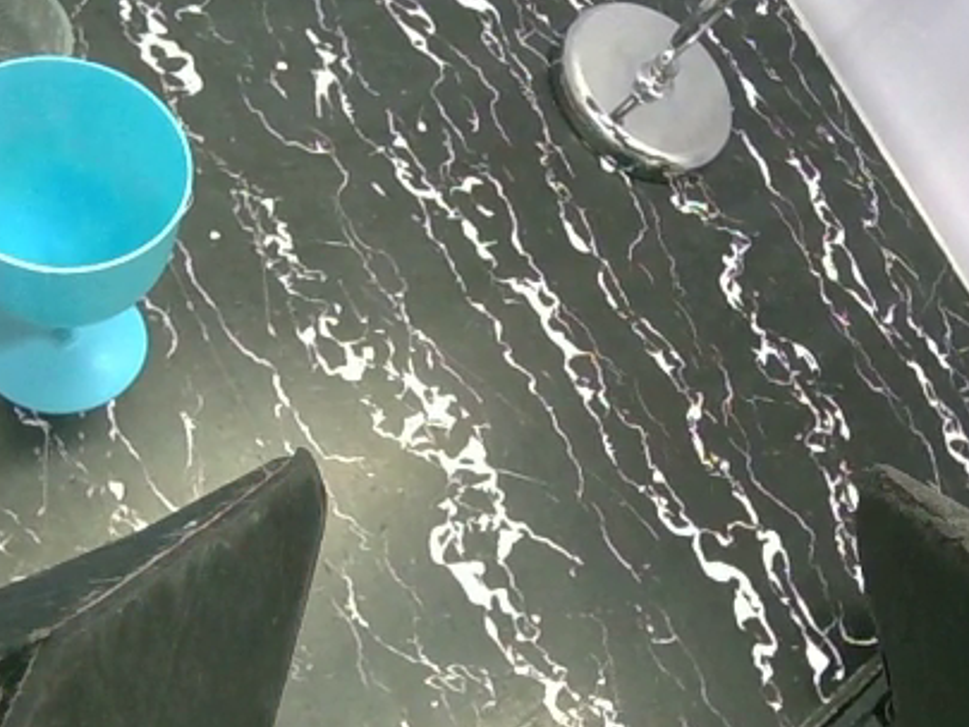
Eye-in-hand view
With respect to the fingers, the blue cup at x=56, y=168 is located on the left.
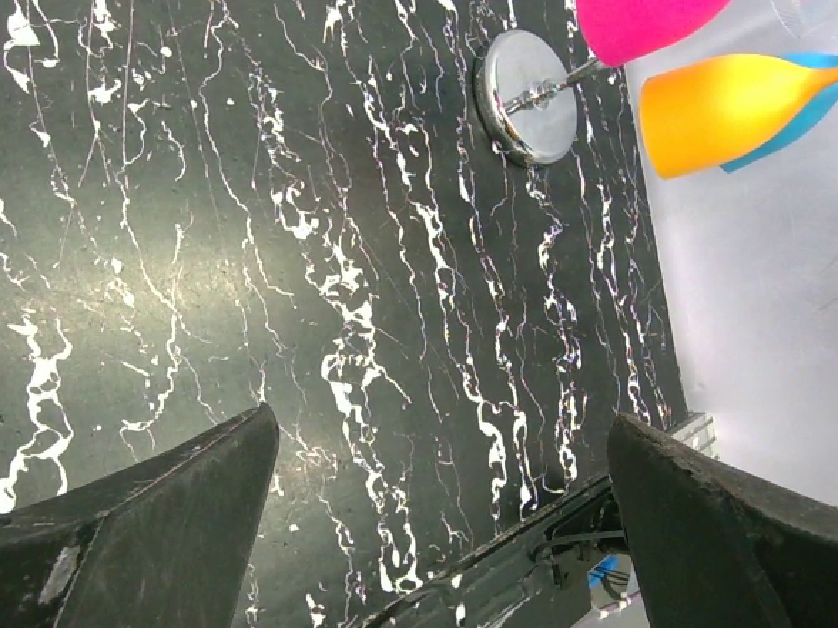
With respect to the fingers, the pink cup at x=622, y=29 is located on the right.
